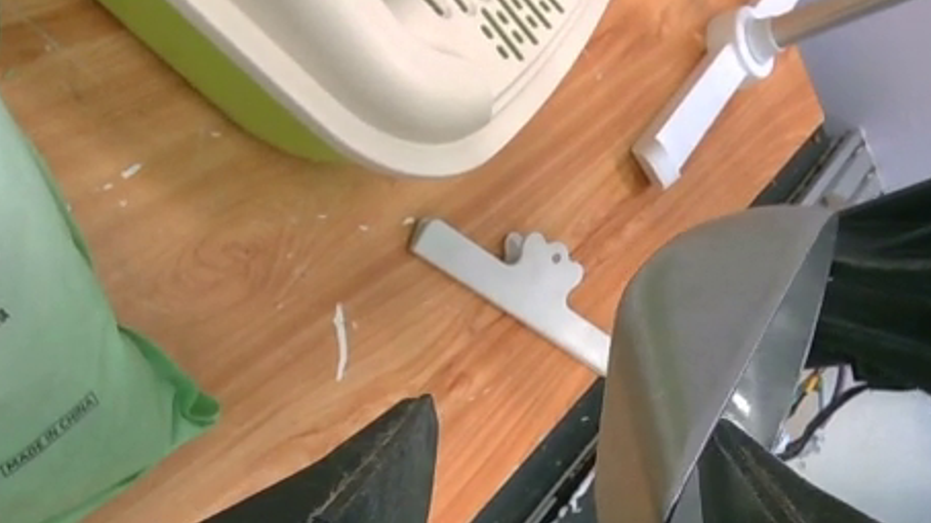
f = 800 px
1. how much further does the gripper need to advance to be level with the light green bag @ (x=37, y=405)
3.4 centimetres
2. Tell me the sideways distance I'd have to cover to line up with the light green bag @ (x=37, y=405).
14.1 centimetres left
